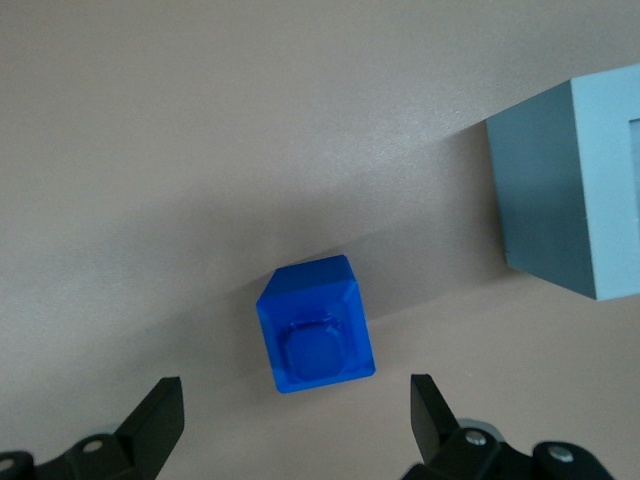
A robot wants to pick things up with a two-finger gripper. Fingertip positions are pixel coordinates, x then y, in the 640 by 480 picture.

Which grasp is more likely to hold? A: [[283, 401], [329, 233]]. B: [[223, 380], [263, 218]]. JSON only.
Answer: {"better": "A", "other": "slips"}

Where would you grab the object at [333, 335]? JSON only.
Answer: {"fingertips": [[250, 336], [385, 306]]}

